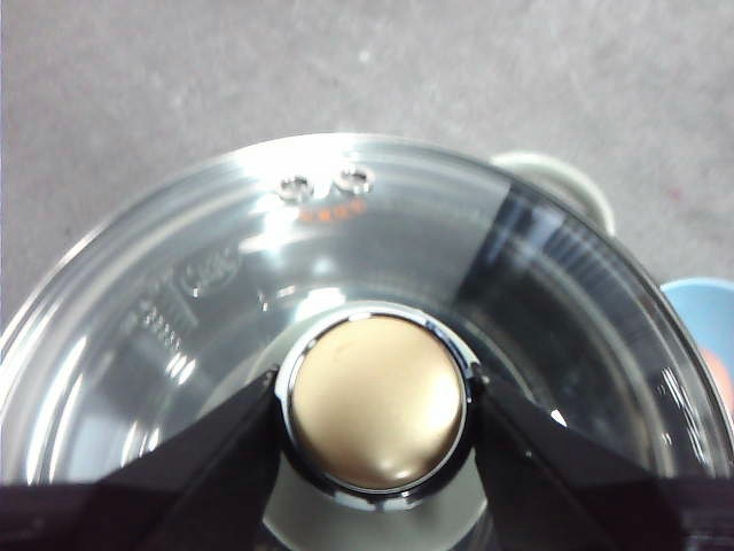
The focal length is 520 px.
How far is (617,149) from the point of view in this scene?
405 mm

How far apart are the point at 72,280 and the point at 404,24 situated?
37.4cm

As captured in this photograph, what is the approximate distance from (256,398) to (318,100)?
354 millimetres

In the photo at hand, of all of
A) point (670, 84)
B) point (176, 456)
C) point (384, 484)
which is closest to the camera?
point (176, 456)

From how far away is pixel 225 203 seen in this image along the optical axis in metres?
0.206

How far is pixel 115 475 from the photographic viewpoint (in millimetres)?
64

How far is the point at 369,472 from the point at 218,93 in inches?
14.92

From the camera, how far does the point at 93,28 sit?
0.433m

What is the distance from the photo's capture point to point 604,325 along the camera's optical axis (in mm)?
202

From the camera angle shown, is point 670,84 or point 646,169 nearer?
point 646,169

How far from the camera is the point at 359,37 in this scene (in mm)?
445

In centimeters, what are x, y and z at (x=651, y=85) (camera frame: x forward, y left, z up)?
(43.8, -23.1, 16.0)

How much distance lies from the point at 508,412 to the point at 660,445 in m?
0.132

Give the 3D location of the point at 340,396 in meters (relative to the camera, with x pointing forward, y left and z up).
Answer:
(0.101, 0.007, -0.023)

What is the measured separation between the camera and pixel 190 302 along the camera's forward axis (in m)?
0.212

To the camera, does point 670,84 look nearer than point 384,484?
No

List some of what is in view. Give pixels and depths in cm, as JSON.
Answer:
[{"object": "knob", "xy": [377, 400], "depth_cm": 10.0}]

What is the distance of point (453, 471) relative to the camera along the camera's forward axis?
0.095 m
